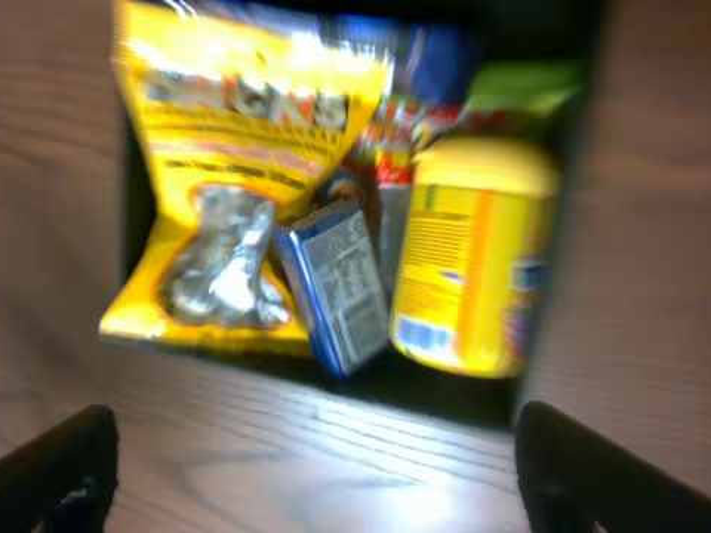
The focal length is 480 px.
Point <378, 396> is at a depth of 21.2 cm.
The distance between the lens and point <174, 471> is 34.8 cm.
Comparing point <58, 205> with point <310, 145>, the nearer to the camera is point <310, 145>.
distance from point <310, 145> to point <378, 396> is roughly 11.1 cm
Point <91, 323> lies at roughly 33.6 cm from the camera.
